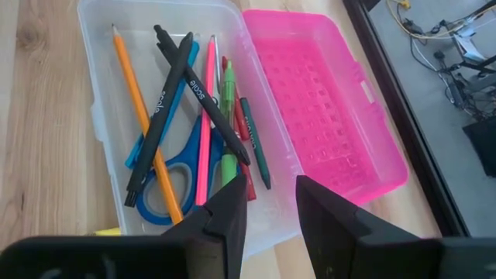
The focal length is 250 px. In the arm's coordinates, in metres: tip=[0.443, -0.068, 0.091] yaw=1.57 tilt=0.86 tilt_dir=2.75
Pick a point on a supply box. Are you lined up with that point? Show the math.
Supply box: pixel (155, 116)
Spot straight below the gripper: (208, 213)
Error right in the picture ≈ -0.051 m
Error up in the picture ≈ 0.060 m
Picture right, in the arm's axes = (cos(yaw), sin(yaw)) = (cos(1.57), sin(1.57)) = (0.001, 1.000)
Picture up, in the arm's axes = (-sin(yaw), cos(yaw)) = (-1.000, 0.001)
Move = error right * picture right + error up * picture up = -0.051 * (0.001, 1.000) + 0.060 * (-1.000, 0.001) = (-0.060, -0.051) m
New position = tip + move = (0.443, -0.068) + (-0.060, -0.051) = (0.383, -0.119) m
Length of the move = sqrt((-0.060)^2 + (-0.051)^2) = 0.079 m
Lined up (within 0.02 m)? 0.079 >= 0.02, so no
